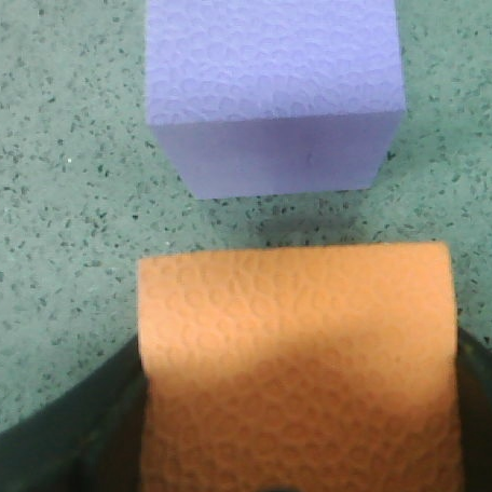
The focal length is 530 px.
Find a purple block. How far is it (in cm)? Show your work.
Location: (276, 96)
Endpoints: (146, 99), (404, 99)
Apparent size = 404 - 146 = 258 px
Real size: about 5.9 cm
Distance = focal length * real size / apparent size = 530 * 5.9 / 258 = 12.1 cm
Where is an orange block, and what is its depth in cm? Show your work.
Location: (300, 364)
Endpoints: (149, 380), (454, 380)
Apparent size = 454 - 149 = 305 px
Real size: about 5.6 cm
Distance = focal length * real size / apparent size = 530 * 5.6 / 305 = 9.7 cm
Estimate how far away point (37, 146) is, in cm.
18.2
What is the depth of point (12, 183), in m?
0.18
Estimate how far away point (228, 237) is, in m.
0.17
